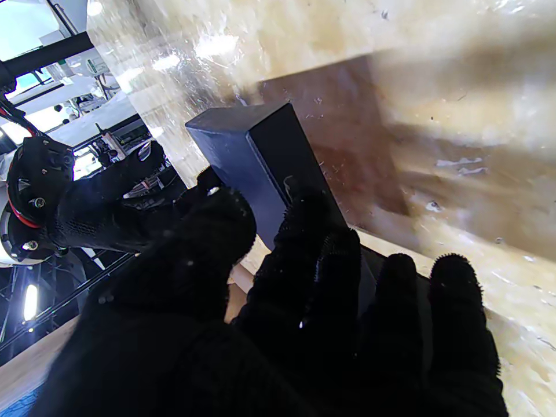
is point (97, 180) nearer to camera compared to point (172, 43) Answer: yep
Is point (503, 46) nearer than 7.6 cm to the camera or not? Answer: nope
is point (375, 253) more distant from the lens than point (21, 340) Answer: nope
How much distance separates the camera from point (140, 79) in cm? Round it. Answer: 58 cm
